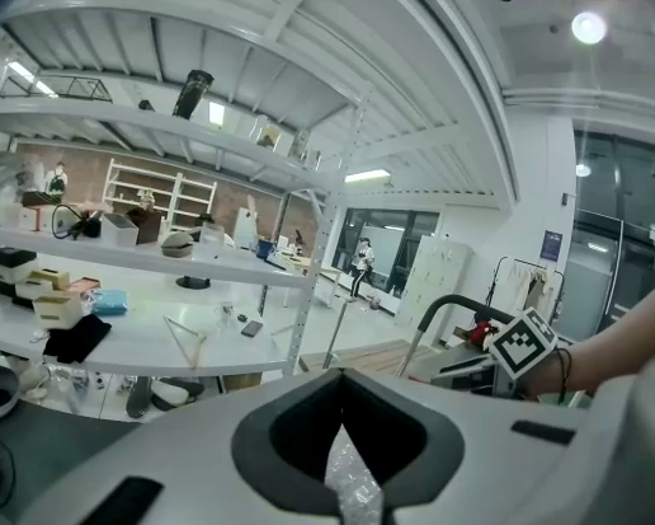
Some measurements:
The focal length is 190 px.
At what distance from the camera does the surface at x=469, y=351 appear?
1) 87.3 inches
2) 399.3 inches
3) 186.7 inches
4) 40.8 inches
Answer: 1)
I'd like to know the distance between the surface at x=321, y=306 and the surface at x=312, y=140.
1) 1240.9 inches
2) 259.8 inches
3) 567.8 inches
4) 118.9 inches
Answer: 4)
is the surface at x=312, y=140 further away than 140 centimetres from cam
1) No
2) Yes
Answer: 2)
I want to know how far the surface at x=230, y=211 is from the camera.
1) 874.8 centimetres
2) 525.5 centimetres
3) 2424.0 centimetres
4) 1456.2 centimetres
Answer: 2)
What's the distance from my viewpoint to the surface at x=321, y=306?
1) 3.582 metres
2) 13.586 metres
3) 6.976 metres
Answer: 1)
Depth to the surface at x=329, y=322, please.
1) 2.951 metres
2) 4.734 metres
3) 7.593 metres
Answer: 1)
